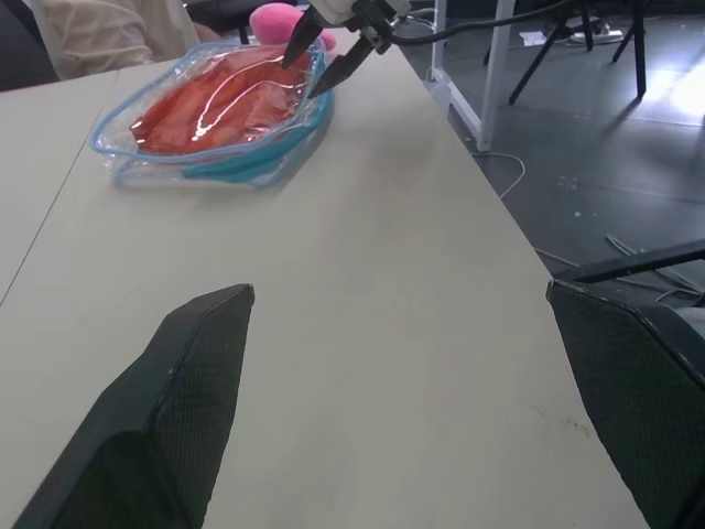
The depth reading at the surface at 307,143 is 41.3 centimetres.
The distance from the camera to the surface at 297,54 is 38.2 centimetres.
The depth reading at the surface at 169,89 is 47.9 centimetres.
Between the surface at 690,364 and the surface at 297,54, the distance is 39.1 centimetres.
